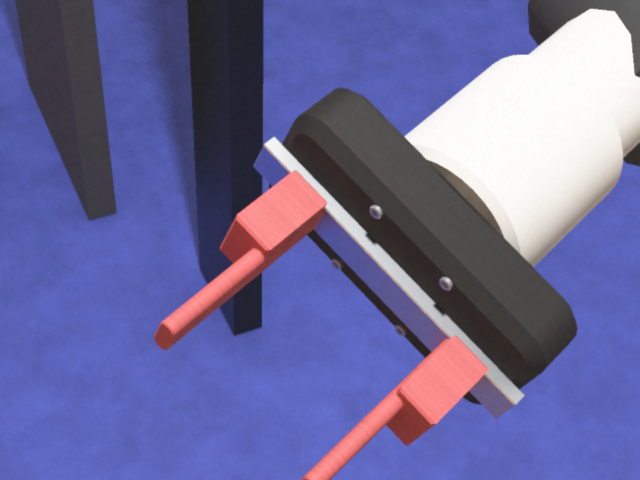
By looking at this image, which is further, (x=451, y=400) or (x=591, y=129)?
(x=591, y=129)

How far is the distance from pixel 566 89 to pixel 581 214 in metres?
0.047

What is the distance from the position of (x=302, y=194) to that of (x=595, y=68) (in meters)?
0.130

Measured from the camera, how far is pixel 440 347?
414 mm

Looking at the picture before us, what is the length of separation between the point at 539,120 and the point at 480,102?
2.3 cm

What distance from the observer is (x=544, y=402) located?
4.978 feet

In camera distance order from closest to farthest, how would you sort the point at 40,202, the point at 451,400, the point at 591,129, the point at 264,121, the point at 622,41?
the point at 451,400, the point at 591,129, the point at 622,41, the point at 40,202, the point at 264,121

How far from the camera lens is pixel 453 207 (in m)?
0.415

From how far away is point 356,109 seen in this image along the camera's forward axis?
420 millimetres

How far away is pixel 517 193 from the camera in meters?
0.422

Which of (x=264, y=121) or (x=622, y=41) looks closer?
(x=622, y=41)

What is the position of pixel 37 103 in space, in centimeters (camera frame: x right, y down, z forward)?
(-44.0, -21.2, 188.7)

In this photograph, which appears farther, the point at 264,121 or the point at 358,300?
the point at 264,121

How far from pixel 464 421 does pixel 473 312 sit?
110.8 cm

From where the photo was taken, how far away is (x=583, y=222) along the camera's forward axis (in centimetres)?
175.1

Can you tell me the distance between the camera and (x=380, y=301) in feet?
1.465

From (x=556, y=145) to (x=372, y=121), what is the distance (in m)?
0.069

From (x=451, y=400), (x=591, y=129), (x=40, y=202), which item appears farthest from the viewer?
(x=40, y=202)

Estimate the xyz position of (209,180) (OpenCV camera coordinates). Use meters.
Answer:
(-0.134, -0.072, 1.472)

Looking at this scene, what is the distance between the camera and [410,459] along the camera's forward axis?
1449mm

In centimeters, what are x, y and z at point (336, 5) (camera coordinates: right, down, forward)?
(2.9, -41.0, 211.7)

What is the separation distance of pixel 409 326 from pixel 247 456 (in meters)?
1.044

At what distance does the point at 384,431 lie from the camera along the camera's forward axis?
147.6 centimetres
